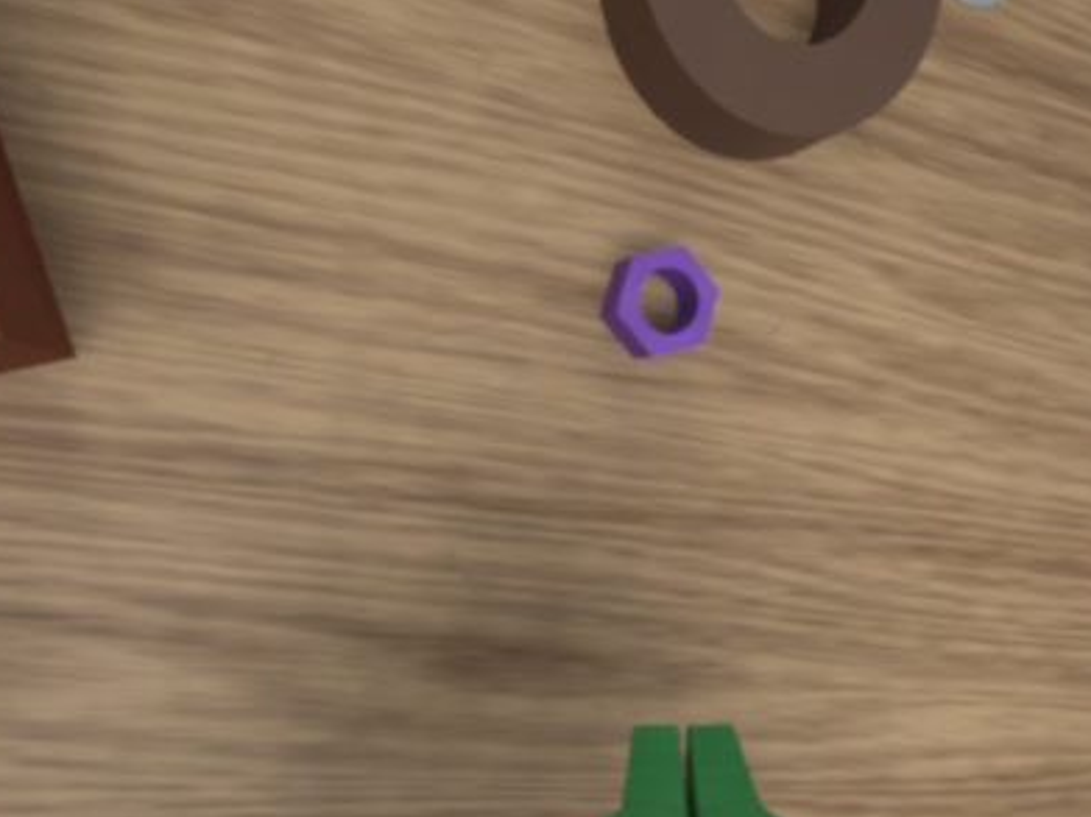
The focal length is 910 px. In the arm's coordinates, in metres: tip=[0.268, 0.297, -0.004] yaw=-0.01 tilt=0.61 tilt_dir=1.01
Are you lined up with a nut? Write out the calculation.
Nut: at (685, 291)
Going straight down, the gripper lands at: (561, 661)
Error right in the image ≈ 0.026 m
Error up in the image ≈ 0.074 m
Image right, in the arm's axes = (cos(yaw), sin(yaw)) = (cos(-0.01), sin(-0.01)) = (1.000, -0.010)
Image up, in the arm's axes = (-sin(yaw), cos(yaw)) = (0.010, 1.000)
Move = error right * image right + error up * image up = 0.026 * (1.000, -0.010) + 0.074 * (0.010, 1.000) = (0.027, 0.074) m
Goal = tip + move = (0.268, 0.297) + (0.027, 0.074) = (0.295, 0.371) m
Distance to move = sqrt(0.027^2 + 0.074^2) = 0.079 m
Lined up (within 0.02 m)? 0.079 >= 0.02, so no
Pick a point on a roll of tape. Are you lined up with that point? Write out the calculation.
Roll of tape: at (718, 48)
Going straight down, the gripper lands at: (561, 661)
Error right in the image ≈ 0.027 m
Error up in the image ≈ 0.115 m
Image right, in the arm's axes = (cos(yaw), sin(yaw)) = (cos(-0.01), sin(-0.01)) = (1.000, -0.010)
Image up, in the arm's axes = (-sin(yaw), cos(yaw)) = (0.010, 1.000)
Move = error right * image right + error up * image up = 0.027 * (1.000, -0.010) + 0.115 * (0.010, 1.000) = (0.028, 0.115) m
Goal = tip + move = (0.268, 0.297) + (0.028, 0.115) = (0.296, 0.412) m
Distance to move = sqrt(0.028^2 + 0.115^2) = 0.118 m
Lined up (within 0.02 m)? 0.118 >= 0.02, so no
